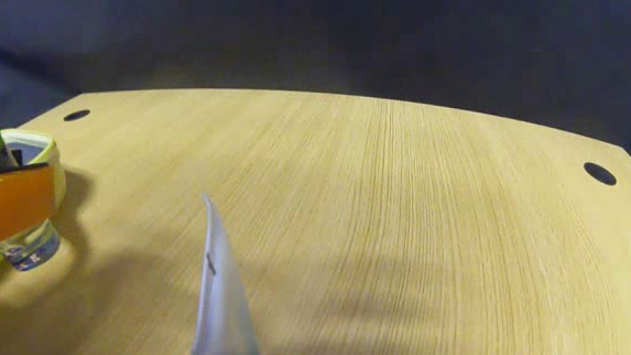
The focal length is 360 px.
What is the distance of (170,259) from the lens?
244mm

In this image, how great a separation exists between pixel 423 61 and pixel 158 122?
40.1 centimetres

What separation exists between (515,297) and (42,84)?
2.896ft

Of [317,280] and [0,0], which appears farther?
[0,0]

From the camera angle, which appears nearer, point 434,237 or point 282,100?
point 434,237

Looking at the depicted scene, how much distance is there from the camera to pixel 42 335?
0.16m

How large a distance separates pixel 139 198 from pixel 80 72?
1.524 ft

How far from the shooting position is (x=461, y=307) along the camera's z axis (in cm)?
21.7

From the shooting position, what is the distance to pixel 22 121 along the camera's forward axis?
0.62 metres

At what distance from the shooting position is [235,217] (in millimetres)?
292

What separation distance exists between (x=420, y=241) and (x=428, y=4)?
1.171ft

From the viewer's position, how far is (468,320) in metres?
0.21

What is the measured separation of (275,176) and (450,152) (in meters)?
0.22

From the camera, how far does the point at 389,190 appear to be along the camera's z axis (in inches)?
13.26

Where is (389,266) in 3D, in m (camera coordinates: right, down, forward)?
(0.057, 0.072, 0.251)

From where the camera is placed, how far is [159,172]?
1.164 ft

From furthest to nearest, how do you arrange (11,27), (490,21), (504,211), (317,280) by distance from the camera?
(11,27) → (490,21) → (504,211) → (317,280)

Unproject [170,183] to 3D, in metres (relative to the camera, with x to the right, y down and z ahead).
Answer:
(-0.147, 0.005, 0.338)

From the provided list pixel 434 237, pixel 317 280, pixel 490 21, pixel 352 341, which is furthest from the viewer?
pixel 490 21

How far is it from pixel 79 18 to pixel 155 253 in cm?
55.1

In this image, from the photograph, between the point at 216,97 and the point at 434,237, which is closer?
the point at 434,237

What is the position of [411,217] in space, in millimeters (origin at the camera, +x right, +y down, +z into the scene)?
(85, 38, 301)

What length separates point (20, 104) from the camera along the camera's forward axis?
0.59 meters
